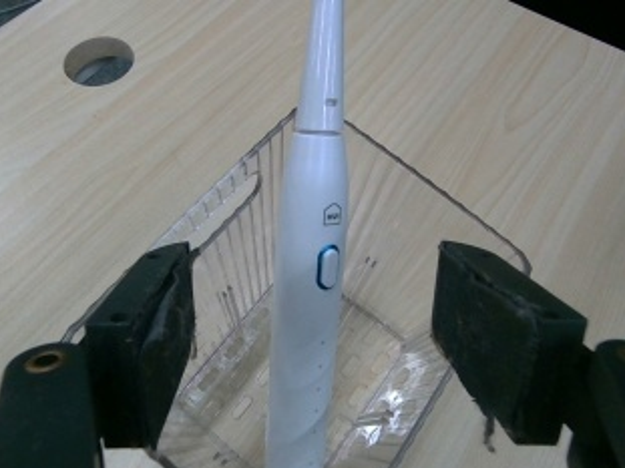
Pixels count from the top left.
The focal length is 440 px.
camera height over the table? about 227 mm
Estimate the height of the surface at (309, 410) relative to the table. about 55 mm
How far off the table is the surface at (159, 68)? about 0 mm
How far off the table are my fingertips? about 122 mm
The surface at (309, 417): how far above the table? about 52 mm
